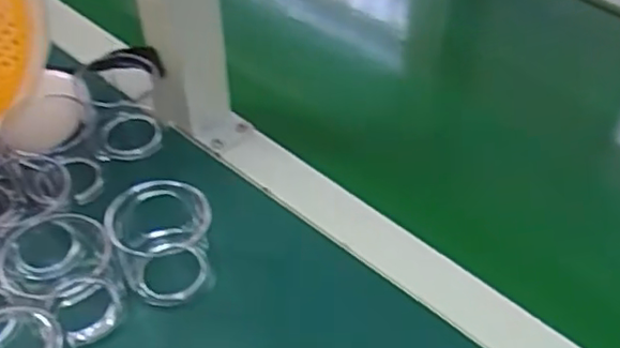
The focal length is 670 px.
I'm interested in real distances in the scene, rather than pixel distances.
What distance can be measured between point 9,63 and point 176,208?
140mm

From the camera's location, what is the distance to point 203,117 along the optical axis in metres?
0.577

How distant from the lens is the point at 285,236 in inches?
18.57

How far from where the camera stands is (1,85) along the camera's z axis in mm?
456

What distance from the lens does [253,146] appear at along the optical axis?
1.774 feet

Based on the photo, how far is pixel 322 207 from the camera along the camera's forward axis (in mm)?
507

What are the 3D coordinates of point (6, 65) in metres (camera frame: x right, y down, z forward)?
(-0.191, -0.069, 0.451)

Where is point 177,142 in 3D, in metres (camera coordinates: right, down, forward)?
(-0.103, -0.024, 0.541)

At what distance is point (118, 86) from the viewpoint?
1.890 feet

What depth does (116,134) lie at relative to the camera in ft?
1.761

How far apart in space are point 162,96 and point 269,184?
11.5cm

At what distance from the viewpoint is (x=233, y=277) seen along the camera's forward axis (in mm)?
456

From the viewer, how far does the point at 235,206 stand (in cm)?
49.3

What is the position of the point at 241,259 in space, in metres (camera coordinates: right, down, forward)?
(-0.046, 0.059, 0.465)

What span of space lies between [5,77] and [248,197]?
0.176 metres
